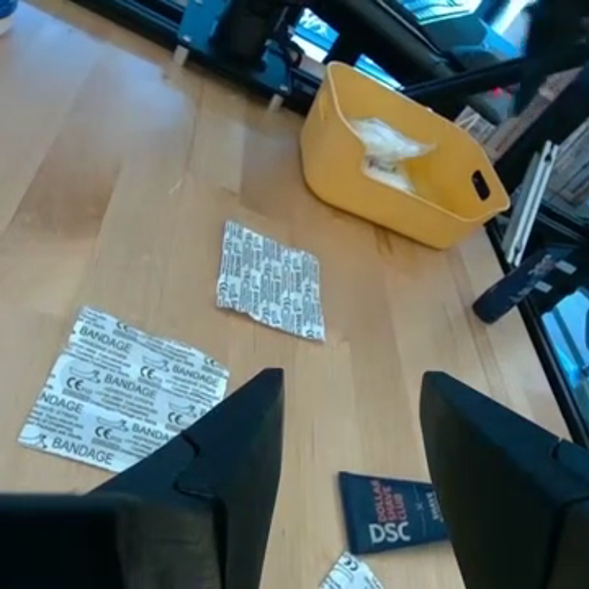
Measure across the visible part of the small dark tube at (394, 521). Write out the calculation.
Real size ≈ 3.8 cm
Endpoints: (387, 478), (399, 547)
Size in pixels = √((399 - 387)² + (547 - 478)²) = 70 px
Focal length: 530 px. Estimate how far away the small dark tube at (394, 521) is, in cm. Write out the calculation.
Distance = focal length × real size / size in pixels = 530 × 3.8 / 70 = 28.8 cm
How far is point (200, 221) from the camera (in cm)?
39.2
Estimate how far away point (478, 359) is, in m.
0.467
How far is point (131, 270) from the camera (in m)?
0.331
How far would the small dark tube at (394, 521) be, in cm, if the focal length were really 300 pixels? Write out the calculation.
Distance = focal length × real size / size in pixels = 300 × 3.8 / 70 = 16.3 cm
